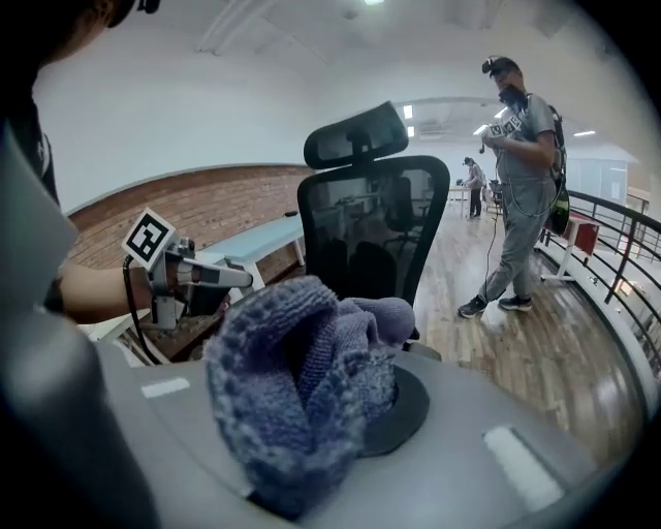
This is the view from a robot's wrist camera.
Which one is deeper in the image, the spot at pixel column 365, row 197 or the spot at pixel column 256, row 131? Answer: spot at pixel column 256, row 131
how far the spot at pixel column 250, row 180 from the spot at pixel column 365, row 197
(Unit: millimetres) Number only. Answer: 1602
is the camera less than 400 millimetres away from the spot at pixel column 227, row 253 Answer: no
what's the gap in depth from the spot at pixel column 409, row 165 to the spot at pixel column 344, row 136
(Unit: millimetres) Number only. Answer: 81
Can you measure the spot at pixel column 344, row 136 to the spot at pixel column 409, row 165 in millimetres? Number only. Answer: 235
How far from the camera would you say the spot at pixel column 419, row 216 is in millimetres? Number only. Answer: 353
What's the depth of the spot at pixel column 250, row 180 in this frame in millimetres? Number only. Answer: 1473
